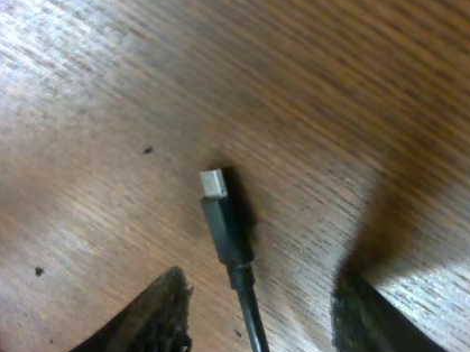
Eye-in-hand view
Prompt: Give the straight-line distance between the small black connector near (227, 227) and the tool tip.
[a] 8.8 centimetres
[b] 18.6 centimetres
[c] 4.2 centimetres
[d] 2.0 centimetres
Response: d

